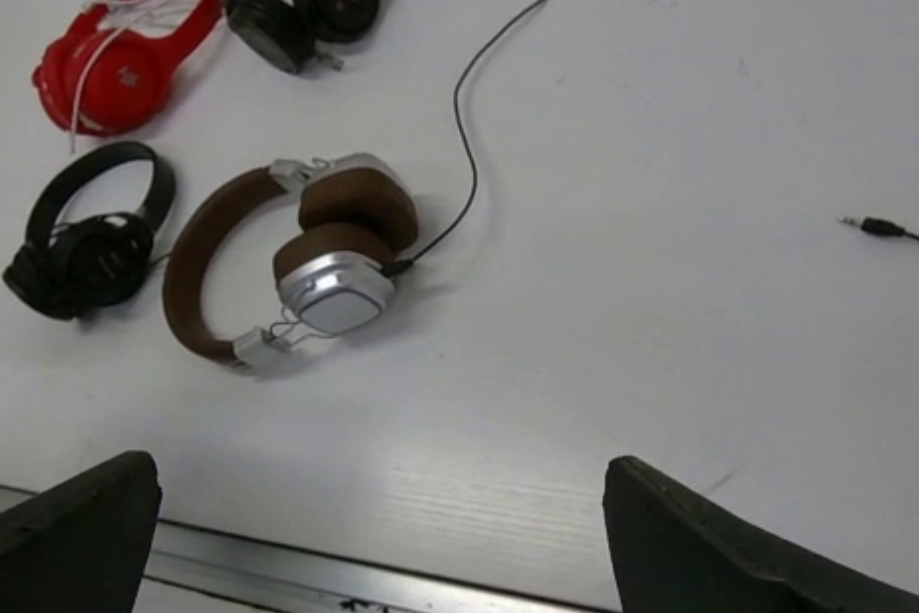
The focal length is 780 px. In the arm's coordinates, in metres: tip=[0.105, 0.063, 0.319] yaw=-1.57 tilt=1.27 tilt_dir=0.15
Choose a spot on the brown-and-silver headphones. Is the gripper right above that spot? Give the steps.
Brown-and-silver headphones: pixel (357, 215)
Spot straight below the gripper: (659, 592)
Gap right in the picture ≈ -0.155 m
Gap up in the picture ≈ 0.235 m
Picture right, in the arm's axes = (cos(yaw), sin(yaw)) = (cos(-1.57), sin(-1.57)) = (0.001, -1.000)
Picture up, in the arm's axes = (-sin(yaw), cos(yaw)) = (1.000, 0.001)
Move = gap right × picture right + gap up × picture up = -0.155 × (0.001, -1.000) + 0.235 × (1.000, 0.001) = (0.235, 0.155) m
Goal = tip + move = (0.105, 0.063) + (0.235, 0.155) = (0.340, 0.218) m
Distance to move = √(0.235² + 0.155²) = 0.282 m
Lined up (within 0.02 m)? 0.282 ≥ 0.02, so no
